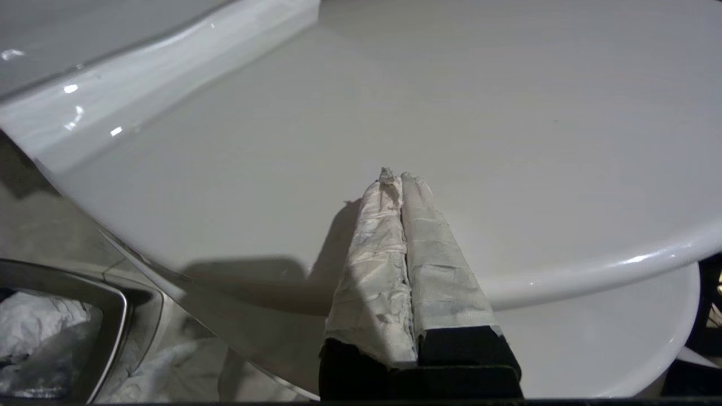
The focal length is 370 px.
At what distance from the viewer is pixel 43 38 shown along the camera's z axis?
303 millimetres

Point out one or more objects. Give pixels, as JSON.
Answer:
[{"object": "white lid", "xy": [450, 113]}]

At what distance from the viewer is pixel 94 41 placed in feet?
1.097
